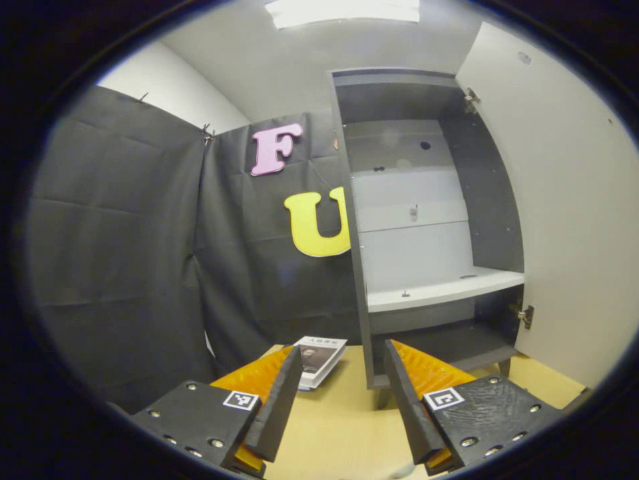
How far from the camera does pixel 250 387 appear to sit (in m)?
0.082

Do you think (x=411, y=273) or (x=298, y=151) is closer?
(x=411, y=273)

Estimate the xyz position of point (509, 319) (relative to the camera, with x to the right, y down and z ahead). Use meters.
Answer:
(0.463, 0.224, 0.330)

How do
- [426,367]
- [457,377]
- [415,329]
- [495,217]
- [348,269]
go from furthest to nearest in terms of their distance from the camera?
[348,269] > [415,329] > [495,217] > [426,367] > [457,377]

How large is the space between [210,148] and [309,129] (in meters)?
0.636

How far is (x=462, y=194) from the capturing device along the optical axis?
0.596 m

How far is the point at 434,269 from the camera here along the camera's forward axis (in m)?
0.606

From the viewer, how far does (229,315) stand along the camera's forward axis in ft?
3.072

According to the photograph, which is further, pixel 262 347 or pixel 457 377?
pixel 262 347

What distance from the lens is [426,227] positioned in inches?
24.55

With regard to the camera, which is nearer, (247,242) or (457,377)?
(457,377)

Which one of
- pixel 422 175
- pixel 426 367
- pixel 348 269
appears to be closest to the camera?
pixel 426 367

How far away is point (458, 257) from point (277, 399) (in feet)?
2.308

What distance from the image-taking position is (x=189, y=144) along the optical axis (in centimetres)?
97.5

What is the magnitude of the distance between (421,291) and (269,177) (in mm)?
922

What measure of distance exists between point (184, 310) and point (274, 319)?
17.45 inches

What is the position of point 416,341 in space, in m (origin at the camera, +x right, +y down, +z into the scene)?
(0.265, 0.323, 0.488)

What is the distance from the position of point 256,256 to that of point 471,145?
98.9cm

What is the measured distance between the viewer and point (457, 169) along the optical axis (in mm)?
594

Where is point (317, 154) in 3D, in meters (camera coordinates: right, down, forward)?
(-0.020, -0.495, 1.006)

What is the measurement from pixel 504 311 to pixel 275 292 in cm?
88.6

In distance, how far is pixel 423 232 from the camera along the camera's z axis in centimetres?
62.5

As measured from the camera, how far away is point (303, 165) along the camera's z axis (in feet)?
3.309
